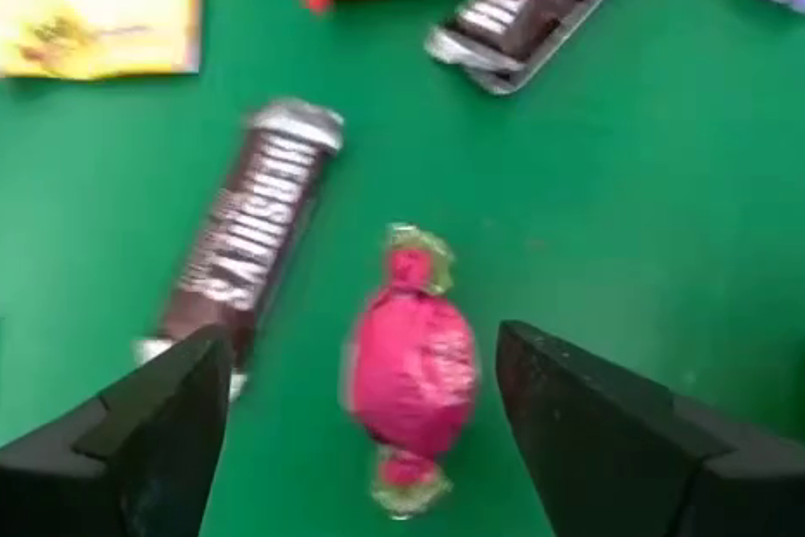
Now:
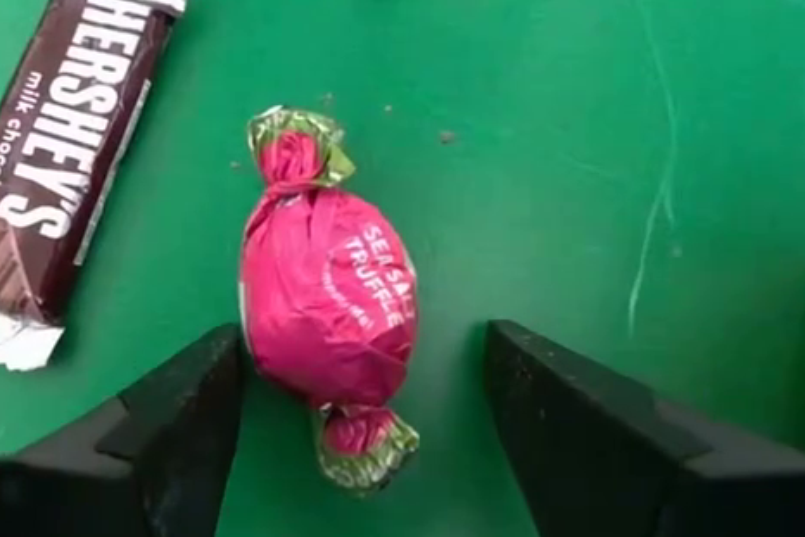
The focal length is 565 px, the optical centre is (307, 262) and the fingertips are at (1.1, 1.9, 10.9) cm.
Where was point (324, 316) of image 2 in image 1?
[405, 383]
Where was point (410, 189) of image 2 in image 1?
[502, 283]
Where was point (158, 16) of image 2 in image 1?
[321, 155]
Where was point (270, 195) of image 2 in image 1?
[391, 288]
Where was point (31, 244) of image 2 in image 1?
[227, 313]
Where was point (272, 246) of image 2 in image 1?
[382, 325]
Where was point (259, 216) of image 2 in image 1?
[380, 301]
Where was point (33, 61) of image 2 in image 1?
[234, 185]
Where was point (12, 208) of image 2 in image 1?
[214, 287]
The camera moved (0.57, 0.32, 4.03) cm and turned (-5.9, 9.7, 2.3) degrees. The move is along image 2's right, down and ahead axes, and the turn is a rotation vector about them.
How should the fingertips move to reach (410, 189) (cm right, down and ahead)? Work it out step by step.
Same point in image 1: (502, 283)
Lens distortion: small
Corrected for the turn = (502, 283) rotated by (5.9, -9.7, -2.3) degrees = (400, 219)
Disparity in y = 219 - 189 = 30 px
Pixels from centre = 219 - 262 = -43 px
Depth = (focal length · move down - pixels from centre · move ahead) / disparity = (565 · 0.32 - (-43) · 4.03) / 30 = (180.8 - (-173.29)) / 30 = 354.09 / 30 = 11.8 cm
Right of the camera = (x - centre x) · depth / focal length = (410 - 307) · 11.8 / 565 = 2.2 cm
Down from the camera = (y - centre y) · depth / focal length = (189 - 262) · 11.8 / 565 = -1.5 cm
Offset = (right, down, depth) - fingertips = (2.2, -1.5, 11.8) - (1.1, 1.9, 10.9) = (1.1, -3.4, 0.9) cm
Between the fingers? no
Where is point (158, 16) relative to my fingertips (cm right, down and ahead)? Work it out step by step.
Same point in image 1: (321, 155)
Lens distortion: small
Corrected for the turn = (321, 155) rotated by (5.9, -9.7, -2.3) degrees = (218, 93)
Disparity in y = 93 - 16 = 77 px
Pixels from centre = 93 - 262 = -169 px
Depth = (focal length · move down - pixels from centre · move ahead) / disparity = (565 · 0.32 - (-169) · 4.03) / 77 = (180.8 - (-681.07)) / 77 = 861.87 / 77 = 11.2 cm
Right of the camera = (x - centre x) · depth / focal length = (158 - 307) · 11.2 / 565 = -3.0 cm
Down from the camera = (y - centre y) · depth / focal length = (16 - 262) · 11.2 / 565 = -4.9 cm
Offset = (right, down, depth) - fingertips = (-3.0, -4.9, 11.2) - (1.1, 1.9, 10.9) = (-4.1, -6.8, 0.3) cm
Between the fingers? no
